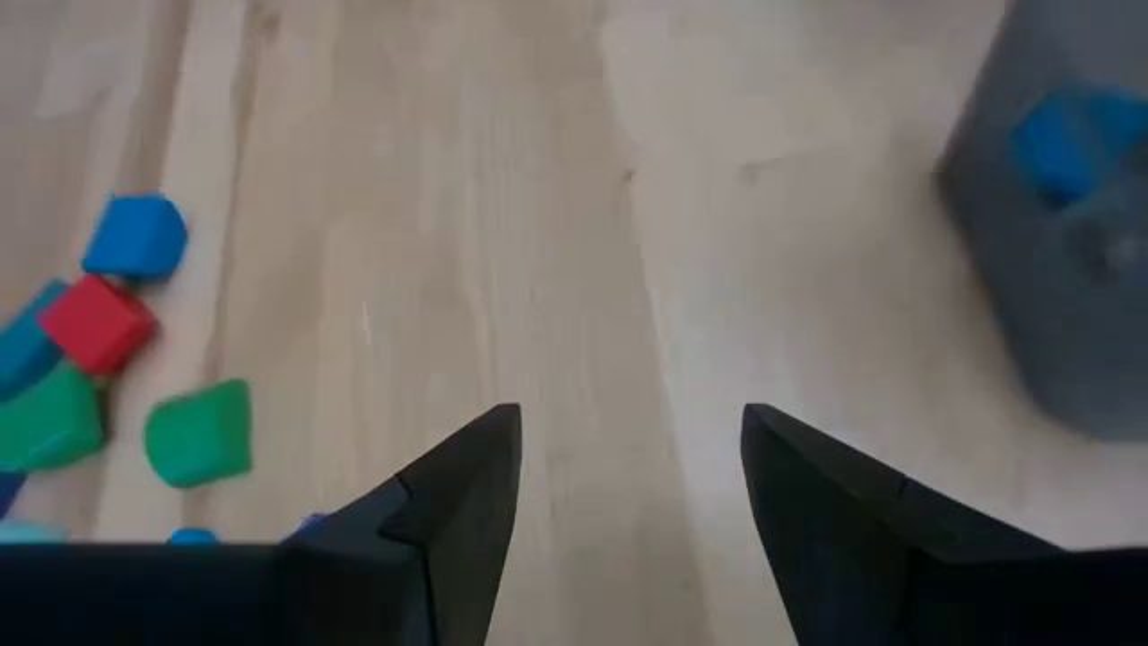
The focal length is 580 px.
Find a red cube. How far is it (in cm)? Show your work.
Location: (97, 322)
Edges: (66, 291), (130, 354)
Apparent size = √((130 − 66)² + (354 − 291)²) = 90 px
Physical size ≈ 4.1 cm
Distance from the camera = focal length × physical size ÷ apparent size = 580 × 4.1 ÷ 90 = 26.4 cm
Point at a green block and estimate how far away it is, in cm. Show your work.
Location: (198, 433)
Edges: (189, 393), (213, 478)
Apparent size = √((213 − 189)² + (478 − 393)²) = 88 px
Physical size ≈ 3.5 cm
Distance from the camera = focal length × physical size ÷ apparent size = 580 × 3.5 ÷ 88 = 23.1 cm
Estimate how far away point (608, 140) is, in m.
0.262
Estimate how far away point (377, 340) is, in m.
0.244
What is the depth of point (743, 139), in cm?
25.1
